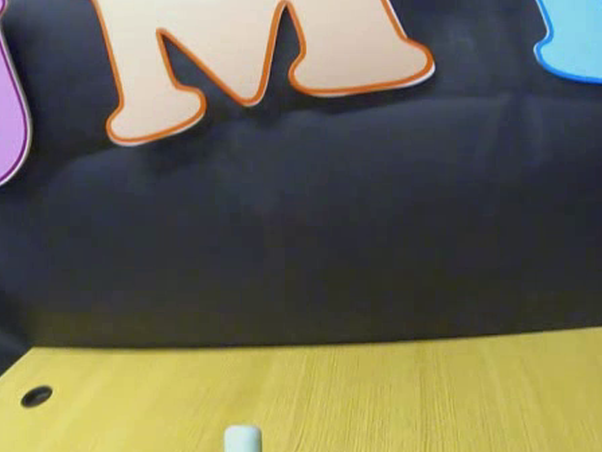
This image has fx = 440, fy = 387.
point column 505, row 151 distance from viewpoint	42.5 cm
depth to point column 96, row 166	48.7 cm
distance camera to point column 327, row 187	47.0 cm
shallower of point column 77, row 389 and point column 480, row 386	point column 480, row 386
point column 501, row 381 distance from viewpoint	41.8 cm
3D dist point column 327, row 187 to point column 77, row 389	46.0 cm
